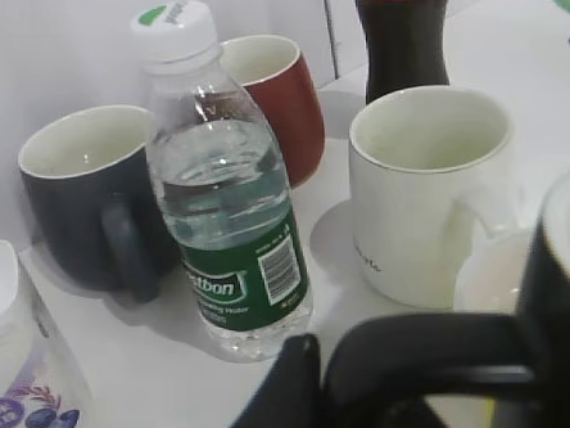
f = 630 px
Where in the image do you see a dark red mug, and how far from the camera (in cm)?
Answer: (284, 100), 40.1 centimeters
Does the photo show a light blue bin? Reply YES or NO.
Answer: NO
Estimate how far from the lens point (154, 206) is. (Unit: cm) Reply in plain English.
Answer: 34.6 centimeters.
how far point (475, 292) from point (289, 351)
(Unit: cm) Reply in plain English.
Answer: Approximately 14.7 centimeters.
